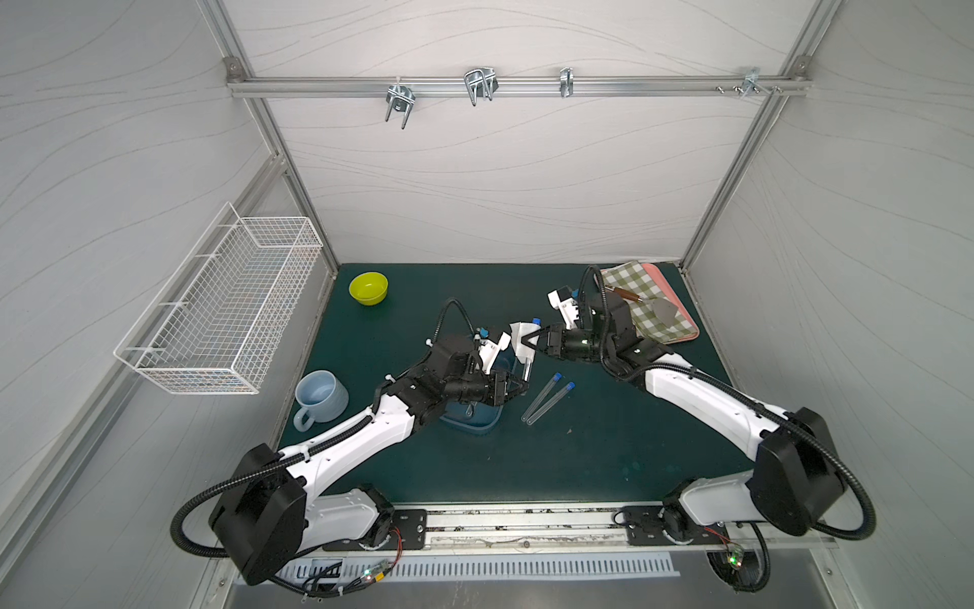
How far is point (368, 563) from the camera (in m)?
0.716
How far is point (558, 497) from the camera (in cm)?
79.4
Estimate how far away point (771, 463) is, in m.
0.423
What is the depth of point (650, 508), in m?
0.774
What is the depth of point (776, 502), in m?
0.441
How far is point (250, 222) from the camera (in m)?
0.780
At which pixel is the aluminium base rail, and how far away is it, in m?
(482, 529), 0.765 m
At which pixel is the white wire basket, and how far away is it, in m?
(221, 320), 0.700 m
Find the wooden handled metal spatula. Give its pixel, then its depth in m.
(666, 309), 1.104 m
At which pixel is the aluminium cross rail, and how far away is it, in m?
(236, 86), 0.785 m
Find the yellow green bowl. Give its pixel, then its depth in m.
(370, 288), 1.140 m
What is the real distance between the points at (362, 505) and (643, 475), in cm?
58.7
